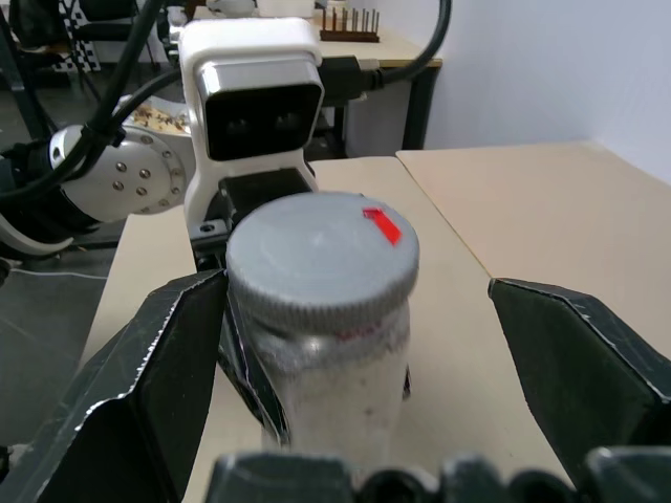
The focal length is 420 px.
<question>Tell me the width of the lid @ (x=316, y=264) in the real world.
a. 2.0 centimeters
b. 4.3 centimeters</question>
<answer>b</answer>
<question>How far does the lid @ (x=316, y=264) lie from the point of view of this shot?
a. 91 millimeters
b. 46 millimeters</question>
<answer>a</answer>
